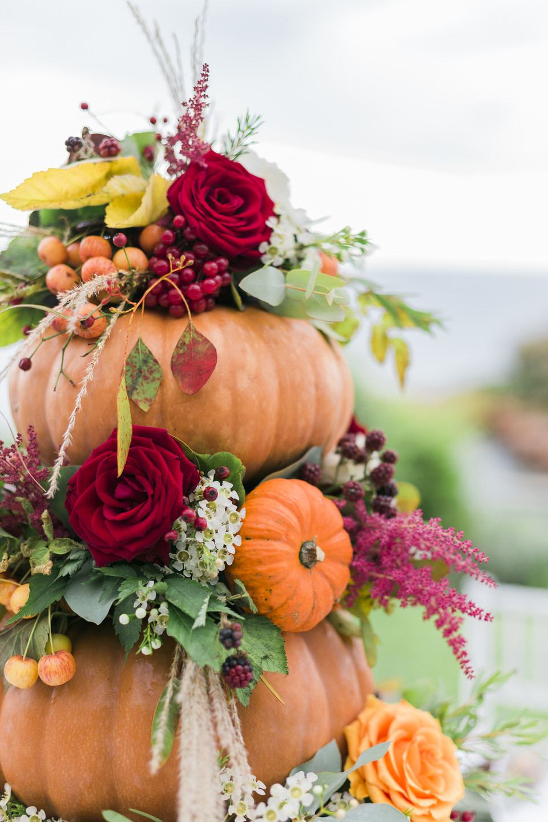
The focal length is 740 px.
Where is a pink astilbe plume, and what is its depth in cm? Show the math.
Location: (410, 580)
Edges: (344, 518), (489, 620)
Size in the image = √((489 − 344)² + (620 − 518)²) = 177 px
Real size ≈ 12.1 cm
Distance = focal length × real size / size in the image = 740 × 12.1 / 177 = 50.6 cm
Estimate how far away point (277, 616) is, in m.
0.475
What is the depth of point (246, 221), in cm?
50.6
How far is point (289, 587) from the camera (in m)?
0.470
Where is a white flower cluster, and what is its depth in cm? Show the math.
Location: (213, 537)
Edges: (196, 579), (224, 481)
Size in the image = √((224 − 196)² + (579 − 481)²) = 102 px
Real size ≈ 6.3 cm
Distance = focal length × real size / size in the image = 740 × 6.3 / 102 = 45.7 cm
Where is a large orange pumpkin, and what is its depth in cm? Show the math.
Location: (224, 415)
Edges: (9, 393), (350, 388)
Size in the image = √((350 − 9)² + (393 − 388)²) = 341 px
Real size ≈ 23.0 cm
Distance = focal length × real size / size in the image = 740 × 23.0 / 341 = 49.9 cm
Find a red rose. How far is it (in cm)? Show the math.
Location: (131, 497)
Edges: (93, 556), (172, 438)
Size in the image = √((172 − 93)² + (556 − 438)²) = 142 px
Real size ≈ 8.3 cm
Distance = focal length × real size / size in the image = 740 × 8.3 / 142 = 43.3 cm
